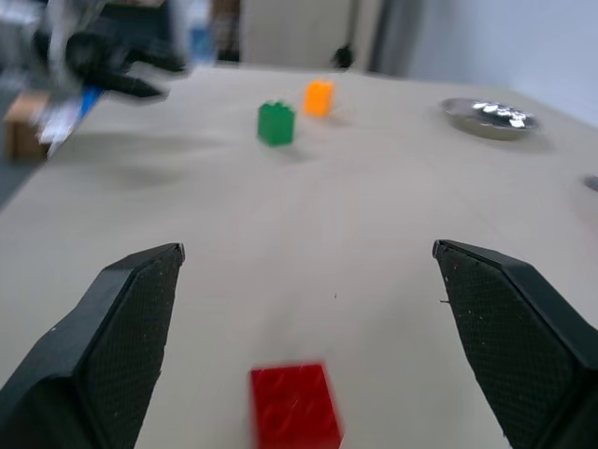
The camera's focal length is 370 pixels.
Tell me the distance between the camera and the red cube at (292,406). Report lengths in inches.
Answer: 5.5 inches
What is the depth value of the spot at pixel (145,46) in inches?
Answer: 14.2 inches
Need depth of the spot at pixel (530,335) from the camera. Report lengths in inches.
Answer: 2.6 inches
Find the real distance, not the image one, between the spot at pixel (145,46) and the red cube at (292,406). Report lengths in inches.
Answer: 14.2 inches
